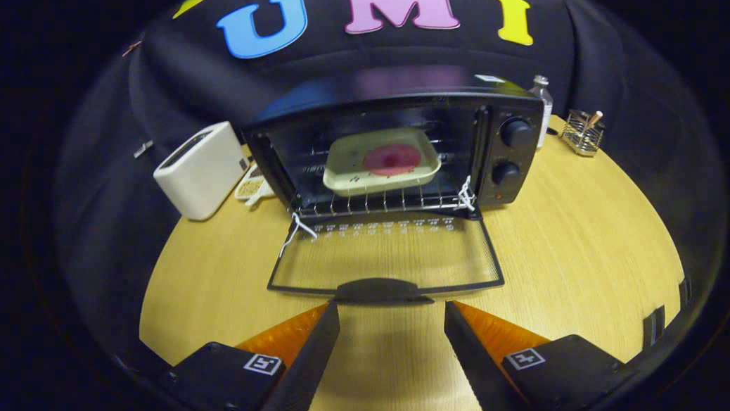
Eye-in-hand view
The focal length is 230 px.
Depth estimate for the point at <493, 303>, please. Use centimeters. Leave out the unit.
20.7
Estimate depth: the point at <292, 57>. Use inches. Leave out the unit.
21.9
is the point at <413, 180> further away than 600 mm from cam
No.
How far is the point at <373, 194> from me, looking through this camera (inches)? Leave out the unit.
12.1
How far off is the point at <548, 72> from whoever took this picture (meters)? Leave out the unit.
0.514
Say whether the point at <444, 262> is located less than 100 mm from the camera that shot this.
No.
